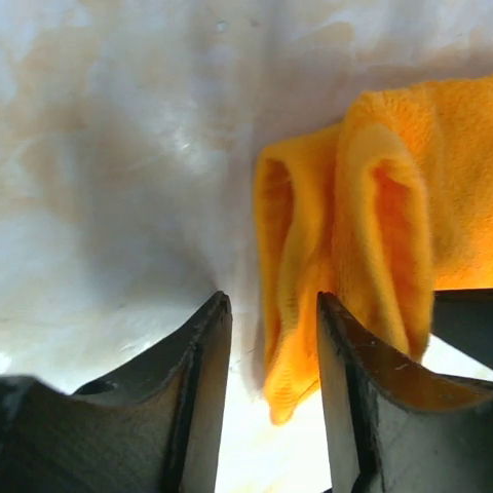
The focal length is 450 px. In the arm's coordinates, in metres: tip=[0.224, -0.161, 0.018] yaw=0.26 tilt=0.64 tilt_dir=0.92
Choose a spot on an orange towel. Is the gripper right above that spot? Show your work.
Orange towel: pixel (465, 187)
Where the gripper would land: (272, 303)
Gap right in the image ≈ 0.084 m
Gap up in the image ≈ 0.027 m
Image right, in the arm's axes = (cos(yaw), sin(yaw)) = (cos(0.26), sin(0.26)) = (0.966, 0.257)
Image up, in the arm's axes = (-sin(yaw), cos(yaw)) = (-0.257, 0.966)
Move = gap right × image right + gap up × image up = 0.084 × (0.966, 0.257) + 0.027 × (-0.257, 0.966) = (0.074, 0.048) m
New position = tip + move = (0.224, -0.161) + (0.074, 0.048) = (0.298, -0.113) m
Length of the move = √(0.074² + 0.048²) = 0.088 m
Lined up (within 0.02 m)? 0.088 ≥ 0.02, so no
